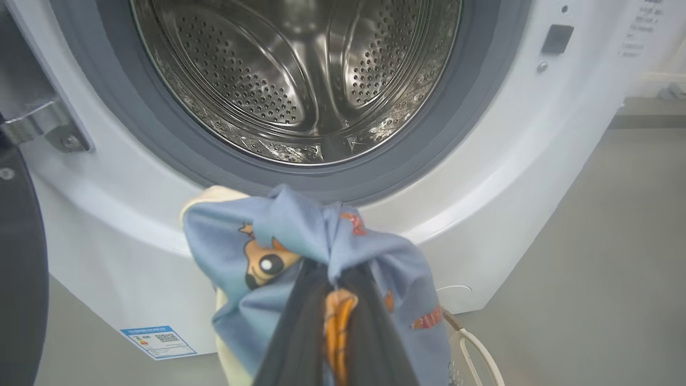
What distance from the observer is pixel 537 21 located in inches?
7.57

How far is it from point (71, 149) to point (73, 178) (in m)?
0.03

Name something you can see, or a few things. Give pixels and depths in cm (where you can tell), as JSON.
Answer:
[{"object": "garment", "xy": [300, 252]}, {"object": "blue label sticker", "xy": [158, 340], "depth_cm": 37.2}]

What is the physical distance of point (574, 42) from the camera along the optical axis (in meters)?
0.20

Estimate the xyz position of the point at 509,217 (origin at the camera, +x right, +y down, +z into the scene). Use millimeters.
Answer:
(201, 37, 313)

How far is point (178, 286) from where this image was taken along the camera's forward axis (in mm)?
299

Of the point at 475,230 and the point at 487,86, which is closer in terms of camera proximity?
the point at 487,86

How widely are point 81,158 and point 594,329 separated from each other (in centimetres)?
76.1

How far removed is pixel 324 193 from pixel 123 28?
20.3 centimetres

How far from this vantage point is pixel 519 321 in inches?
18.48

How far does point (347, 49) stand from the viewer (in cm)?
46.3

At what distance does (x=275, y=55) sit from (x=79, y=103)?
0.34 m

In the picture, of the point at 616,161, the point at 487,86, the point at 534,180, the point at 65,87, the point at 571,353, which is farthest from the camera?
the point at 616,161

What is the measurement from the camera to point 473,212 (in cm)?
29.6

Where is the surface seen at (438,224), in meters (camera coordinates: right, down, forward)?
(0.114, 0.044, 0.309)

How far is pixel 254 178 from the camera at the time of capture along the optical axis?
258 millimetres

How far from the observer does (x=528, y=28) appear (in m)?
0.20

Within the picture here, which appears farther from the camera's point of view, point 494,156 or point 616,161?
point 616,161
